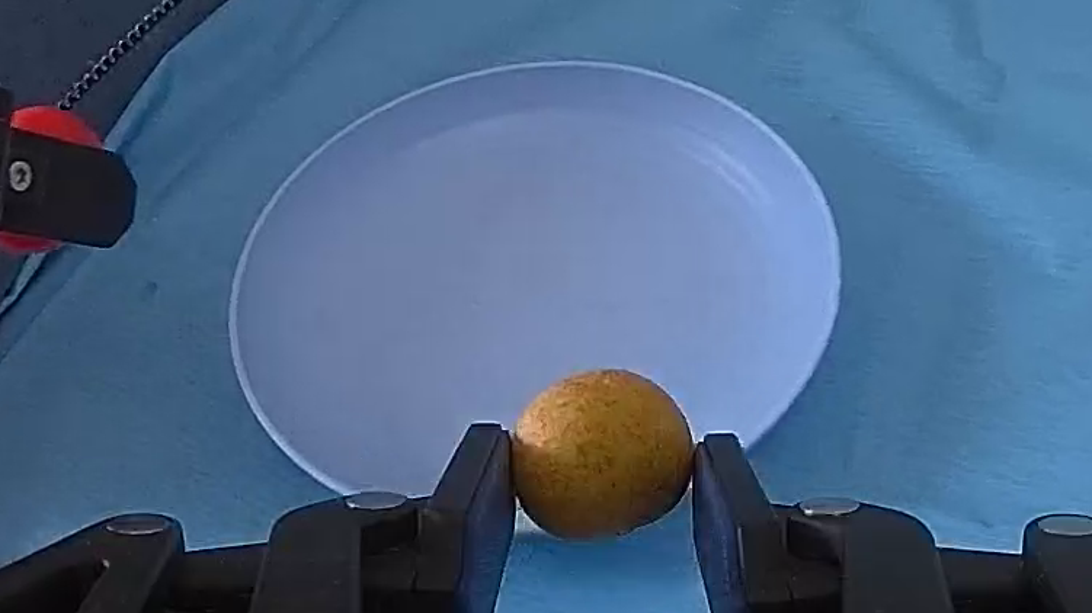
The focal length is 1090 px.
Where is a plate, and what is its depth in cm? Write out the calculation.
Position in the image: (499, 233)
Endpoints: (231, 314), (832, 224)
Size in pixels = sqrt((832 - 231)^2 + (314 - 224)^2) = 608 px
Actual size: about 19.8 cm
Depth = focal length * actual size / size in pixels = 1090 * 19.8 / 608 = 35.5 cm
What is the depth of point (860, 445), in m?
0.314
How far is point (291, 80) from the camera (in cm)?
46.4
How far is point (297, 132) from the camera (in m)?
0.440
